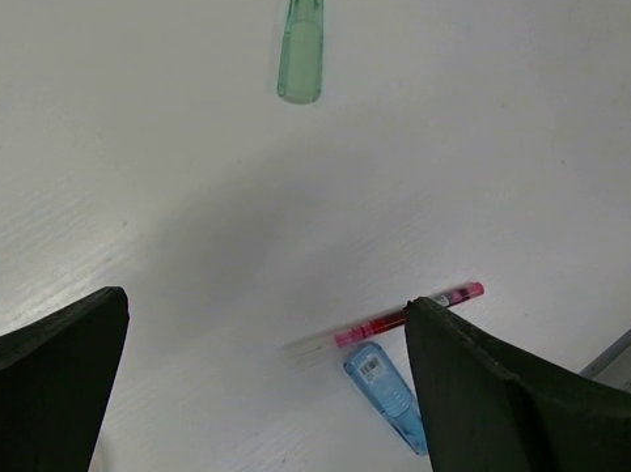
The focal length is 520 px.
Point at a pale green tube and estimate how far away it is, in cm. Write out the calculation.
Position in the image: (300, 35)
Opposite edges: (282, 35), (323, 38)
Size in the image = sqrt((323 - 282)^2 + (38 - 35)^2) = 41 px
Real size ≈ 2.6 cm
Depth = focal length * real size / size in the image = 520 * 2.6 / 41 = 33.0 cm
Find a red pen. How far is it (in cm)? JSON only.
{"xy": [377, 326], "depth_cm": 33.1}
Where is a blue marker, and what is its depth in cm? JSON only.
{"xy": [386, 396], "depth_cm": 32.4}
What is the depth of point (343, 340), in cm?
32.6
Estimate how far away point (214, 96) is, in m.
0.317
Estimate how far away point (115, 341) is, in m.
0.144
